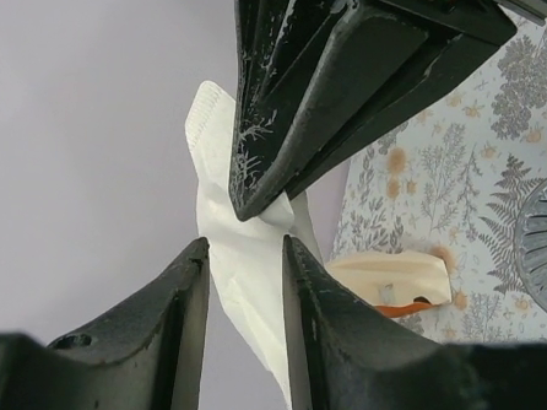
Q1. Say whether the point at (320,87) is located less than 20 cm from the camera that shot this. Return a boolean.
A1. True

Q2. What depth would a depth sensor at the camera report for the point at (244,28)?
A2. 13.7 cm

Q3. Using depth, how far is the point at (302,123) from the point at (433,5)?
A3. 3.9 cm

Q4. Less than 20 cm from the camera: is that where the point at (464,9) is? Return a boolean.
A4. True

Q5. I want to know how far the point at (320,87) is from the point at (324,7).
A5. 2.0 cm

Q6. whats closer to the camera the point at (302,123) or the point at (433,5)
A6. The point at (433,5)

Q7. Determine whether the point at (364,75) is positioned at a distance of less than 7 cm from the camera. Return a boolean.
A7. False

